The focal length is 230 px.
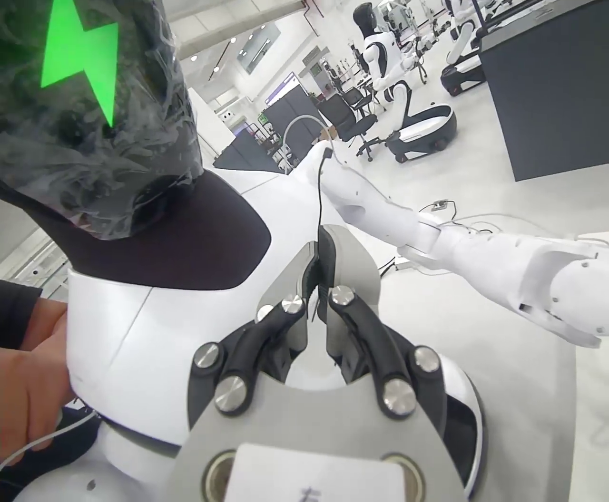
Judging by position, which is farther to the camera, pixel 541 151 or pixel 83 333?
pixel 541 151

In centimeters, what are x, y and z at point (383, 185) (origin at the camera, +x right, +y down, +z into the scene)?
(86.2, -61.1, 263.2)

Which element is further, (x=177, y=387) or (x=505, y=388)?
(x=505, y=388)

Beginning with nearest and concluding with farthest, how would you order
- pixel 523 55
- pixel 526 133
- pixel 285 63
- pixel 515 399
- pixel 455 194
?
pixel 515 399 < pixel 523 55 < pixel 526 133 < pixel 455 194 < pixel 285 63

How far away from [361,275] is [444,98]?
13.853 ft

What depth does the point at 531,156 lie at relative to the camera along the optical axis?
1.28m

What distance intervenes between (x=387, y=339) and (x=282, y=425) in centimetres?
3.8

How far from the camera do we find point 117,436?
150mm

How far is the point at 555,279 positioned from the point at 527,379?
0.84 m

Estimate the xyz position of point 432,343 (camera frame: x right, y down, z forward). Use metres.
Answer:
(0.647, 0.552, 1.167)

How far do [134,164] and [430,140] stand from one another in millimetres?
2751

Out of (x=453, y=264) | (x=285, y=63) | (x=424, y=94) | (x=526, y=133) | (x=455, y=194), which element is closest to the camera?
(x=453, y=264)

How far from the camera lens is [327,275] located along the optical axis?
11.1 centimetres

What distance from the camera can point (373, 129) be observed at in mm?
3901

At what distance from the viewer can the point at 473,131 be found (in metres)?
2.33

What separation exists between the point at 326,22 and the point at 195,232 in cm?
677.2

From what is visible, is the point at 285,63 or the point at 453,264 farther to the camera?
the point at 285,63

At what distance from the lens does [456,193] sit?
6.093 ft

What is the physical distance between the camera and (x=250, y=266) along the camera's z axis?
19.1 centimetres

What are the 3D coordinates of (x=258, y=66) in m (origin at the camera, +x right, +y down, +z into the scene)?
(-1.271, -4.312, 5.571)

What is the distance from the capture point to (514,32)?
42.50 inches

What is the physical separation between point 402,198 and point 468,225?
756 mm

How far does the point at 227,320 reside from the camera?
0.17 meters
